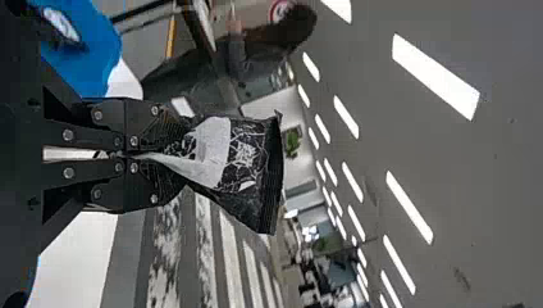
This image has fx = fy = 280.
The 3D distance between the point at <442, 69> and the point at <190, 286> comes to 287 centimetres.
The camera depth at the point at <442, 69> is 246 centimetres.
The camera sees the point at <190, 286> at a depth of 228 centimetres.
Looking at the point at <229, 266> and the point at <235, 244>, the camera sits closer to the point at <229, 266>.
The point at <482, 50> appears at a camera distance of 197 centimetres.
Seen from the camera, of the point at <462, 288> and the point at <450, 59> the further one is the point at <462, 288>.
distance from the point at <482, 50> to the point at <229, 266> is roughly 328 centimetres
The point at <462, 288> lies at a distance from the point at <450, 59> of about 297 centimetres.
